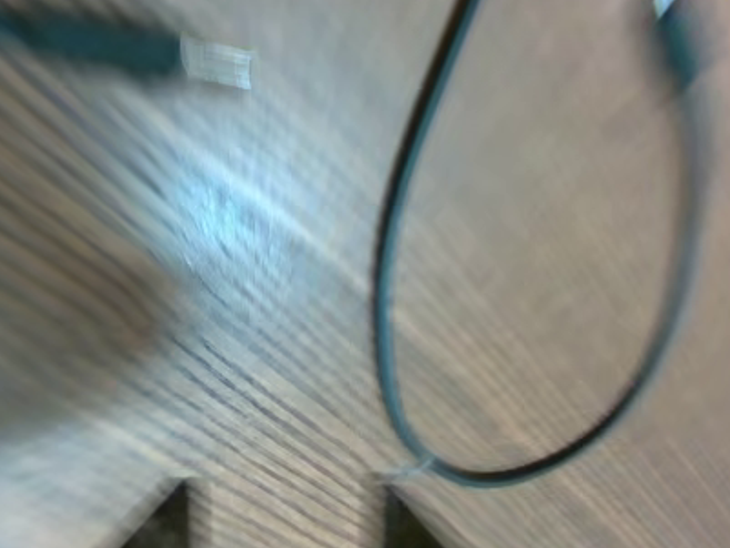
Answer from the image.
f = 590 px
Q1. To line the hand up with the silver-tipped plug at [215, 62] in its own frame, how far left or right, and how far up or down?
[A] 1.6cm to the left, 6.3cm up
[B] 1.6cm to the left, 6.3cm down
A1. A

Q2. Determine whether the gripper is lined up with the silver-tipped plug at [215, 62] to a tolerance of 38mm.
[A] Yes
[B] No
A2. B

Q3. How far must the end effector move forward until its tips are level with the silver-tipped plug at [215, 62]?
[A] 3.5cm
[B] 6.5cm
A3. B

